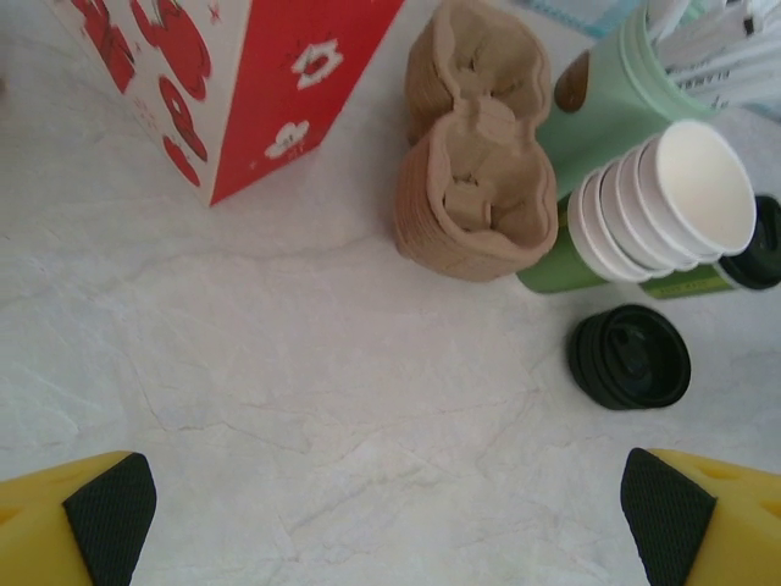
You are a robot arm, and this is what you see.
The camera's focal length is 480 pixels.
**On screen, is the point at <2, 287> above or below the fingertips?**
Above.

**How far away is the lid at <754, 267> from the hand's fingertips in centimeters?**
~42.4 centimetres.

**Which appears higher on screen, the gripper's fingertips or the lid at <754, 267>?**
The lid at <754, 267>.

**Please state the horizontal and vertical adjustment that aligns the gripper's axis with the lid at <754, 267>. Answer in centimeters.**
Right by 30.2 centimetres / down by 7.7 centimetres.

